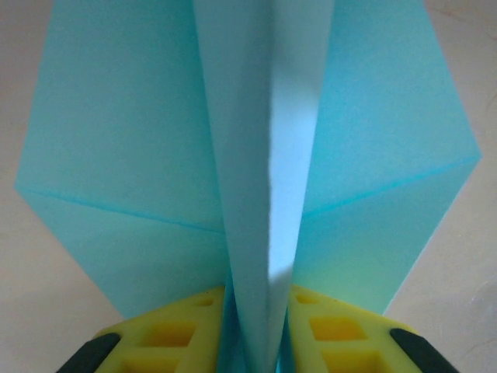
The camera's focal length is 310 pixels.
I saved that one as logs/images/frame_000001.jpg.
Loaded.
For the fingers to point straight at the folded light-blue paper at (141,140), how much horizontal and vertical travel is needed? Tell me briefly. Go 3.1cm to the left and 4.7cm up.
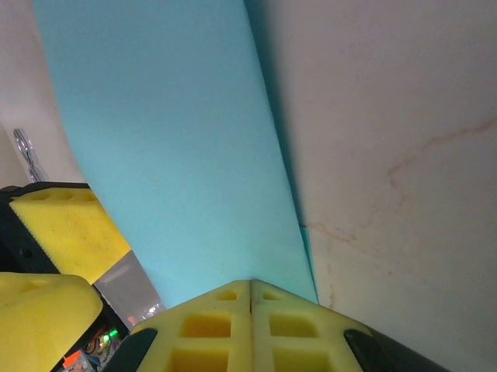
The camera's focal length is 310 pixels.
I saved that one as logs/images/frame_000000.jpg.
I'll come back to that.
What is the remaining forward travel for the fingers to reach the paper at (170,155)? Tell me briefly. That'd be 1.5cm.
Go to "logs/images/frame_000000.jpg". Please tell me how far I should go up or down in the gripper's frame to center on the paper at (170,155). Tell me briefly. About 4.0cm up.
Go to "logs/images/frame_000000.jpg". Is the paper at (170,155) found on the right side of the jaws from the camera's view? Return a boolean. false
